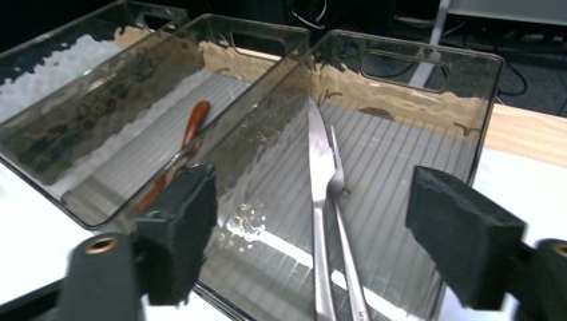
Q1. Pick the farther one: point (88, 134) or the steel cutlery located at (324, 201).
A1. point (88, 134)

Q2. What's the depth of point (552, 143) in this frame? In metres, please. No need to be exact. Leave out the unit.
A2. 0.28

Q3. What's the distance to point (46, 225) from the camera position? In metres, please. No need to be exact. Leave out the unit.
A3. 0.27

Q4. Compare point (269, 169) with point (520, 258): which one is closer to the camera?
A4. point (520, 258)

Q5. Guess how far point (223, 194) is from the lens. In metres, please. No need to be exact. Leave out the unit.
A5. 0.24

